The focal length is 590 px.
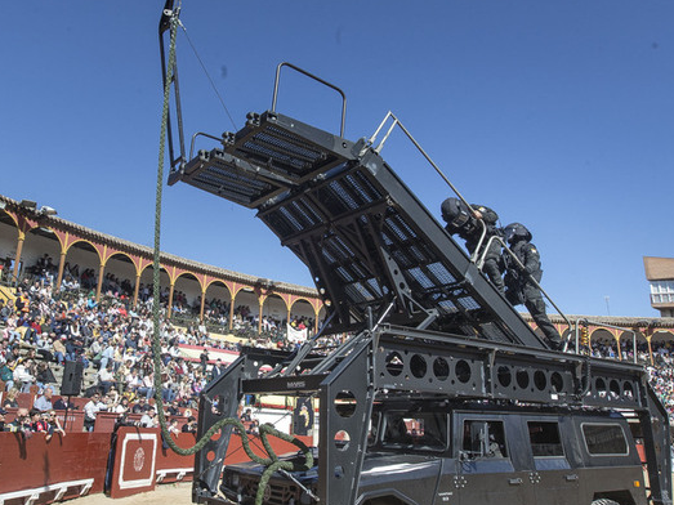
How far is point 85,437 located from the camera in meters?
11.1

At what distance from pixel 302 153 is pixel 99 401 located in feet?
39.7

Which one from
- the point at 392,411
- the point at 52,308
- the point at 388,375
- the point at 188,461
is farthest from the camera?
the point at 52,308

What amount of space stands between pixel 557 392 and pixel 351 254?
110 inches

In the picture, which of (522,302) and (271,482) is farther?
(522,302)

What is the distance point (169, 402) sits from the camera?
19564 mm

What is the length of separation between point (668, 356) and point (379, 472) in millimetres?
51634

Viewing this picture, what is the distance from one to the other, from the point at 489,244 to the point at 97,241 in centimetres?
2755

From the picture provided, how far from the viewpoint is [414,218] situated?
611 cm

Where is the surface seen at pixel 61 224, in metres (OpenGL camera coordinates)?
(-13.83, 1.39, -28.57)

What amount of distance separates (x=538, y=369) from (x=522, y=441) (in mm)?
817

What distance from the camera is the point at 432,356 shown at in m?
5.70

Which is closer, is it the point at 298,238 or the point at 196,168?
the point at 196,168

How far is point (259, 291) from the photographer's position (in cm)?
3933

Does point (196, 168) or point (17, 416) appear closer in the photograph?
point (196, 168)

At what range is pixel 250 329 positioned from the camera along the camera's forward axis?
38.1 metres

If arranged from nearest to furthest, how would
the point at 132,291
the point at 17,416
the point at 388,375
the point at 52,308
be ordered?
the point at 388,375 → the point at 17,416 → the point at 52,308 → the point at 132,291

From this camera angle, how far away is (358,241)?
6503 millimetres

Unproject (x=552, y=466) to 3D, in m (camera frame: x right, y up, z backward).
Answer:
(2.27, -2.28, -6.59)

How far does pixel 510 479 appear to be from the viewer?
20.0 feet

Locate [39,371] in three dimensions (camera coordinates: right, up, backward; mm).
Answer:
(-8475, -3374, -16340)

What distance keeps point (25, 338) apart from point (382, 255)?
1597 cm

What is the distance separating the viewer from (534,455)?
6488mm
